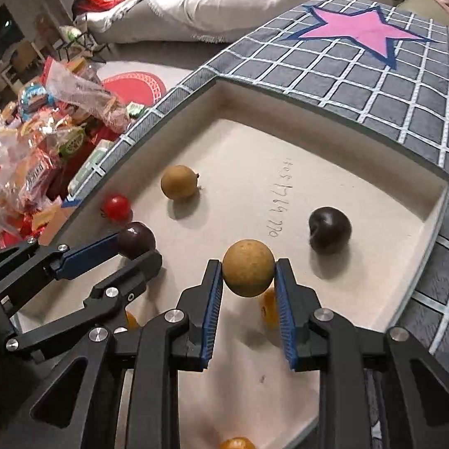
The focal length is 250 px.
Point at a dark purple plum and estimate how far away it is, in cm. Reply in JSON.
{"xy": [136, 238], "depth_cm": 14.9}
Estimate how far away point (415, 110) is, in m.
0.188
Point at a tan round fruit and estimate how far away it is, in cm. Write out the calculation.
Pixel: (248, 267)
Opposite edges: (248, 239), (248, 297)
Size in the image = 297 - 239 = 58 px
Actual size ≈ 2.7 cm
Depth = focal length · actual size / size in the image = 250 · 2.7 / 58 = 11.6 cm
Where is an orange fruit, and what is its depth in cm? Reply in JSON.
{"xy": [269, 307], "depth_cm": 12.9}
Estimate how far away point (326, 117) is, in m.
0.162
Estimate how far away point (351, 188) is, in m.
0.163
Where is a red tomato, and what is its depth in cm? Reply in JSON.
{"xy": [117, 206], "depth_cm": 17.7}
